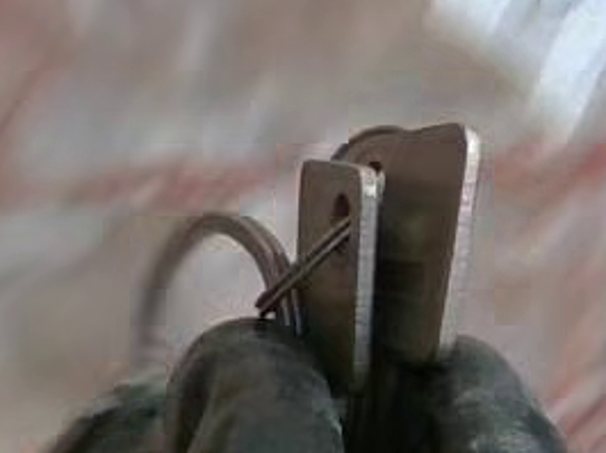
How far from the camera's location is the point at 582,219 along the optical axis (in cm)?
41.2

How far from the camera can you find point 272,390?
76 mm

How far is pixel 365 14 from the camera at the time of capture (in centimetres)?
27.7

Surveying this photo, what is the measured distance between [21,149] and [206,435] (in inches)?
6.82

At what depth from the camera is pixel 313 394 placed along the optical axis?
3.07 inches

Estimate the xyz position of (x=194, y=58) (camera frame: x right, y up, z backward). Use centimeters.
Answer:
(-2.9, 4.4, -24.8)

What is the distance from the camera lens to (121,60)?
235 millimetres

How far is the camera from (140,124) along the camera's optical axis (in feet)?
0.809

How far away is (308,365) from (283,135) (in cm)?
19.9

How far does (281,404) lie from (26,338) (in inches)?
7.75

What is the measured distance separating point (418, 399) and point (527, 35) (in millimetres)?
264

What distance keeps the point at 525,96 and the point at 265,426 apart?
0.287 m

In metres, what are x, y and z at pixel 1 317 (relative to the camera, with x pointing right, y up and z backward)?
(-0.083, -0.025, -0.247)

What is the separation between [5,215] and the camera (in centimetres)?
23.4

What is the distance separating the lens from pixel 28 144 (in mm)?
229

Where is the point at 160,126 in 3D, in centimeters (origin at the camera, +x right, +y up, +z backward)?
(-3.9, 2.7, -25.1)

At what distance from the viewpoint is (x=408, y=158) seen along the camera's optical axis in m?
0.092
